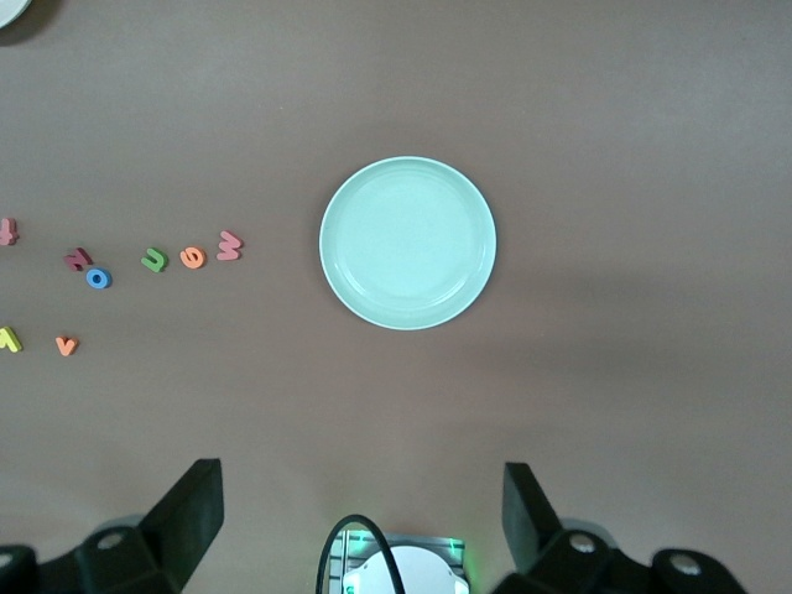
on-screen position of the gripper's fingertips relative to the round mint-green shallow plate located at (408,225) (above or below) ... below
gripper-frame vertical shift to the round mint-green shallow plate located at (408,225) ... up by 9.8 cm
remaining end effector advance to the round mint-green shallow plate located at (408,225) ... 40.4 cm
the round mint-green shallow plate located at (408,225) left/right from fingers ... right by 2.6 cm
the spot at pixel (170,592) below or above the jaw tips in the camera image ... below
